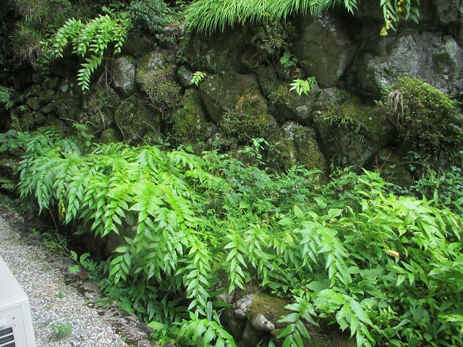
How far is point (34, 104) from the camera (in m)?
5.961
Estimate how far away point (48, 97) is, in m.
5.867
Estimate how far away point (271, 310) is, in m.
2.486
